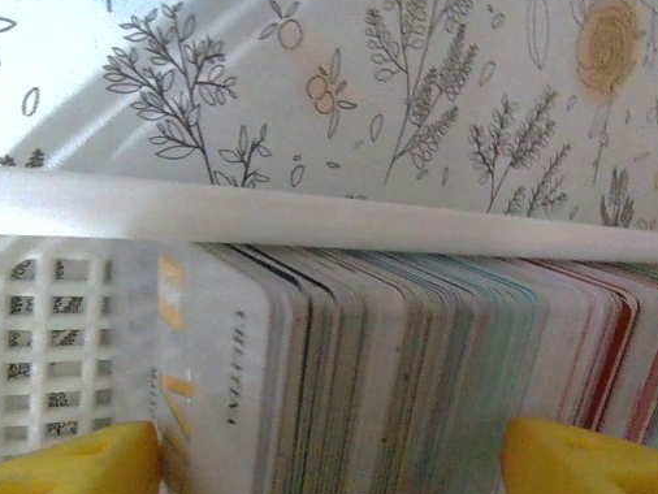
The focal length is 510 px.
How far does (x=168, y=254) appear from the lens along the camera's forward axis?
83 millimetres

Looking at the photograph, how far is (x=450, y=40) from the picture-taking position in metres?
0.128

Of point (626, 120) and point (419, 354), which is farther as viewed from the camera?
point (626, 120)

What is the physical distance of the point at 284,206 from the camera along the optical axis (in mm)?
75

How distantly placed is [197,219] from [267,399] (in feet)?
0.085

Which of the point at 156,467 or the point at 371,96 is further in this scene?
the point at 371,96

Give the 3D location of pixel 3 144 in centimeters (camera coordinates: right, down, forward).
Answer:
(-5.9, -1.8, 9.1)

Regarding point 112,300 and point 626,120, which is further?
point 626,120

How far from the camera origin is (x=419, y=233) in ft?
0.289

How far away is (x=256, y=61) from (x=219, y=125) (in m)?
0.016

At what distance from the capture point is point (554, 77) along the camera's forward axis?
148mm

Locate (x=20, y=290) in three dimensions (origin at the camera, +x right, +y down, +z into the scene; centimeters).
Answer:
(-6.0, 0.8, 9.8)

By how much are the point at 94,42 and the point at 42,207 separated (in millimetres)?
47

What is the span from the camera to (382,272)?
0.081m

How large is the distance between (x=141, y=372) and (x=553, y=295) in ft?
0.259

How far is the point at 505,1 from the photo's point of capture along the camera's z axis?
0.132 m

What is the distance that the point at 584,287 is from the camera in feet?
0.318

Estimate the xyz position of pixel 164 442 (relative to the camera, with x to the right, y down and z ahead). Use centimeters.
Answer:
(-3.0, 3.6, 9.2)

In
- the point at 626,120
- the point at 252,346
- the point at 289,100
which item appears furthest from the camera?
the point at 626,120

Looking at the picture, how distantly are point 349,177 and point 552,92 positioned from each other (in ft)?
0.234

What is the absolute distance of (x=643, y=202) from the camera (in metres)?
0.189

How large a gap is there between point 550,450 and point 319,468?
36 millimetres

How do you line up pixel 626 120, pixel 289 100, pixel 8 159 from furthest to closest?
1. pixel 626 120
2. pixel 289 100
3. pixel 8 159
